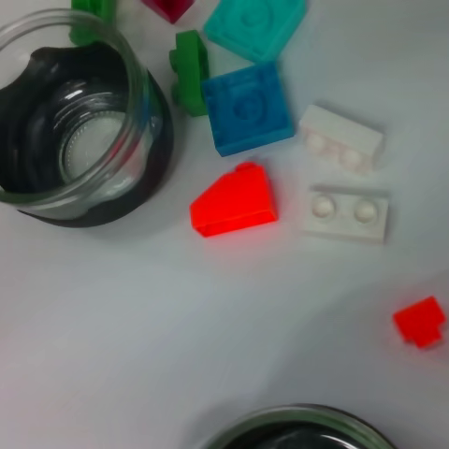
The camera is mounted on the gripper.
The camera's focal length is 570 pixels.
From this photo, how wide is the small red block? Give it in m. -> The small red block: about 0.017 m.
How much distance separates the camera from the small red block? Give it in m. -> Maybe 0.198 m.
